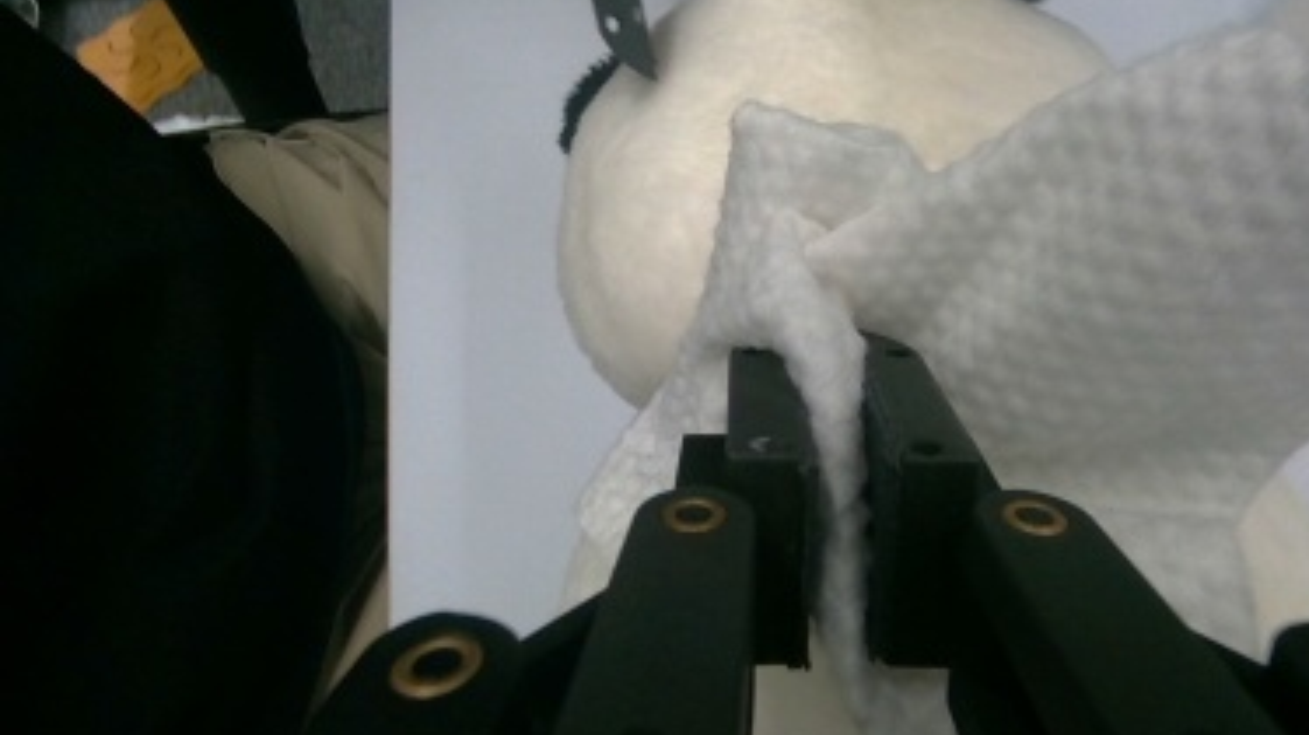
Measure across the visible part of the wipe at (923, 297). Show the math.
True size ≈ 8.7 cm
Edge pixels: (728, 187), (1258, 487)
Size in pixels = √((1258 − 728)² + (487 − 187)²) = 609 px
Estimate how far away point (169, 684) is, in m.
0.253
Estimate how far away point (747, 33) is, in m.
0.138
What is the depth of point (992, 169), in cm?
9.2
